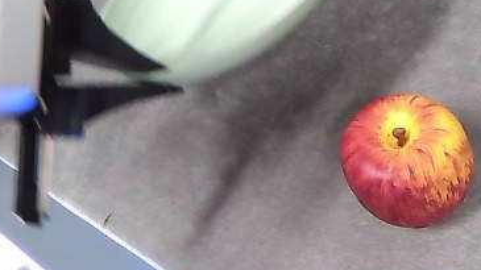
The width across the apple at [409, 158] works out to 69mm.
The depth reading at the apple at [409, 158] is 309mm.
